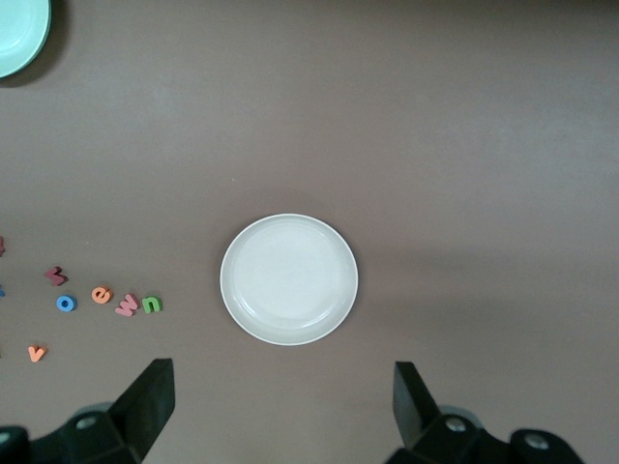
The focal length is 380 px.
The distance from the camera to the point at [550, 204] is 552 mm.
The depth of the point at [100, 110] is 522 mm.
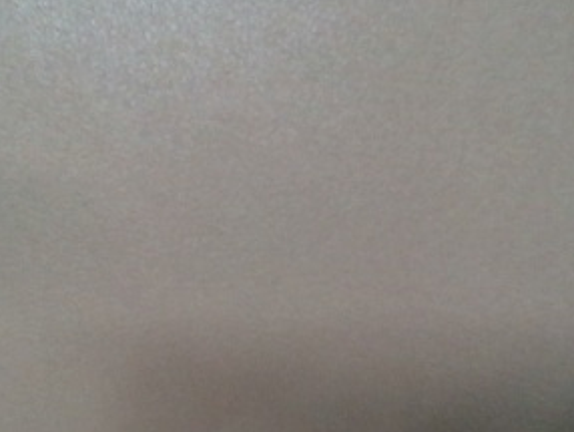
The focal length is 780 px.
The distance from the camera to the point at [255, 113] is 145 mm.
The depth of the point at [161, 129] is 146 mm.
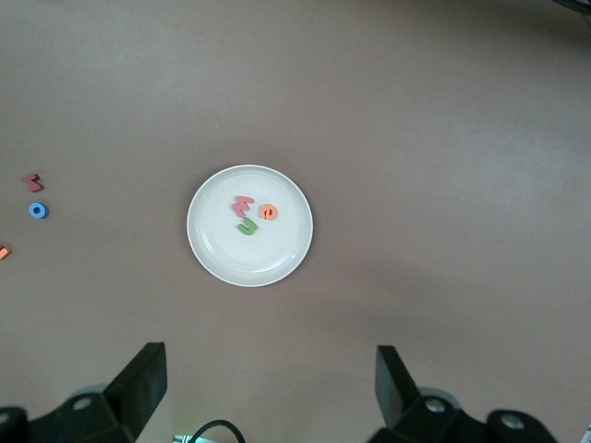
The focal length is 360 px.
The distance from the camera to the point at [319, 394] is 660 mm.
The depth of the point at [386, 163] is 583 mm.
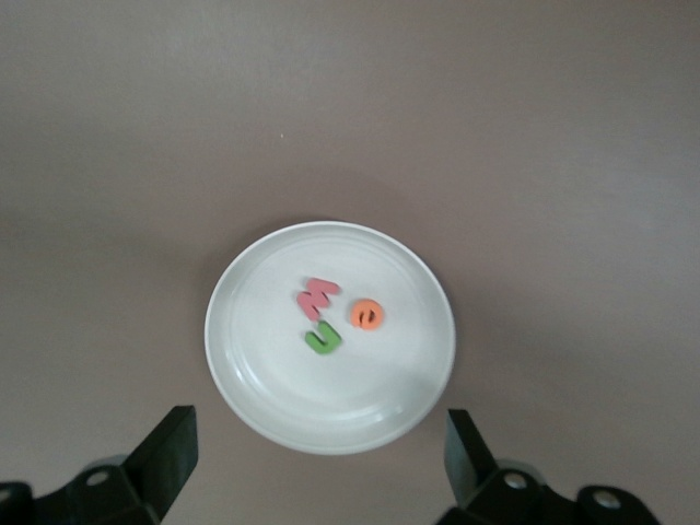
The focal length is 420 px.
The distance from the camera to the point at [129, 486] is 107 mm.
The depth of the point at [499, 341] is 360 mm.
